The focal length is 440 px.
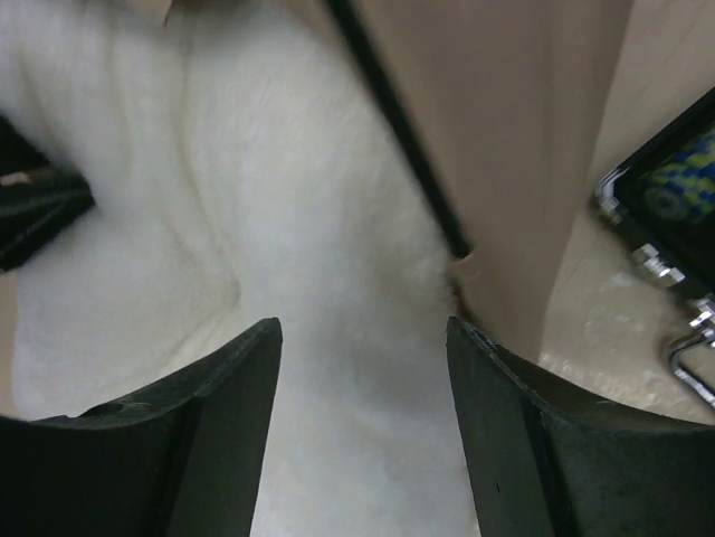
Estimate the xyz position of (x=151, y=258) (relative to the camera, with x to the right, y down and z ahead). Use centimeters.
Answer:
(-11.8, -0.9, 24.1)

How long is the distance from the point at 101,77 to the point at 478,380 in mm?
211

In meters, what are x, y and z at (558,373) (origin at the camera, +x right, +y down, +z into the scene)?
(0.127, 0.065, 0.290)

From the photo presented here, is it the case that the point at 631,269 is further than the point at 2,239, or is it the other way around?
the point at 631,269

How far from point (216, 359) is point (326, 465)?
0.147 m

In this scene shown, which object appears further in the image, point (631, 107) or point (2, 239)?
point (631, 107)

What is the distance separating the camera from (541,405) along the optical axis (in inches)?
3.02

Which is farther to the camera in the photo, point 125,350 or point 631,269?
point 631,269

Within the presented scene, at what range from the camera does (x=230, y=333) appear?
27.7 cm

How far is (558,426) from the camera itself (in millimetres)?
64

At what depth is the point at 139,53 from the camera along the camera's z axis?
0.193 metres

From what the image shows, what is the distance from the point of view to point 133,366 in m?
0.264

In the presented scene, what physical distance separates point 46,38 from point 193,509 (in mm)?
224

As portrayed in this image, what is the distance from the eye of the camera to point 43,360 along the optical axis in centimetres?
26.6

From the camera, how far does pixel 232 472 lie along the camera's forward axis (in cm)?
9.9

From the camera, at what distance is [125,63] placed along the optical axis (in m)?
0.196

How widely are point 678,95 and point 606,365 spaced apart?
0.188 metres
